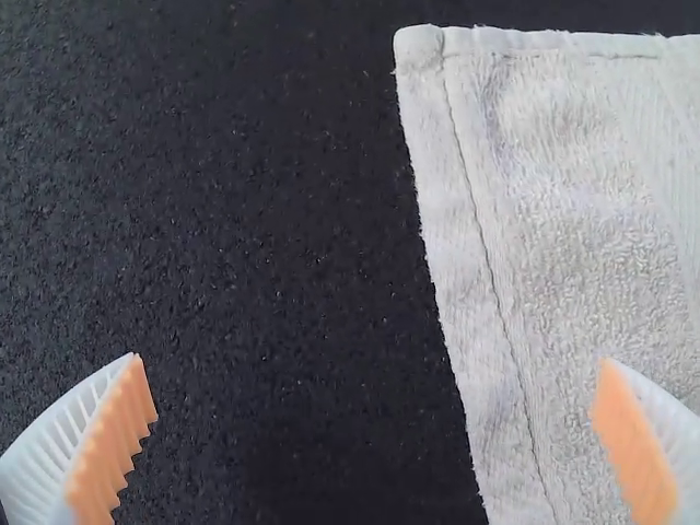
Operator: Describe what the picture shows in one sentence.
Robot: Two gripper fingers with orange ridged pads reach over a dark textured surface, with a white towel lying on the right side.
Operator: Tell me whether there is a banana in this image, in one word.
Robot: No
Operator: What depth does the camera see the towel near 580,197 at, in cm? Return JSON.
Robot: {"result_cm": 14.8}
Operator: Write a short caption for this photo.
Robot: Gripper above a cloth's corner
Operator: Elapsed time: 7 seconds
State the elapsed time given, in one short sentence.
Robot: The elapsed time is 7 seconds.
